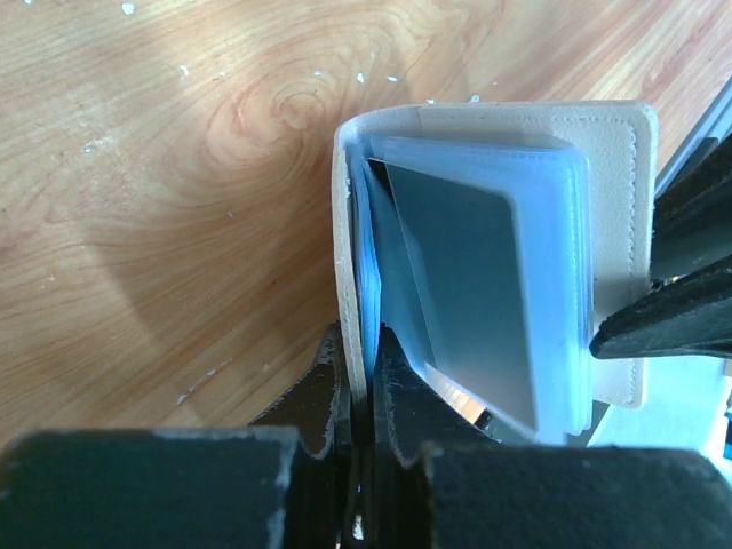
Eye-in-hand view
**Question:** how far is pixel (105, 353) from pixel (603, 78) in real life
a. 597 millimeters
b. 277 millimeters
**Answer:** b

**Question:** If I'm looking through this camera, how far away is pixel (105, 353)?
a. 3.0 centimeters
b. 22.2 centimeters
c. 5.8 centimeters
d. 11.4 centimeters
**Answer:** d

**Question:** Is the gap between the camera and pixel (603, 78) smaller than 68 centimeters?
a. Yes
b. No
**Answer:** a

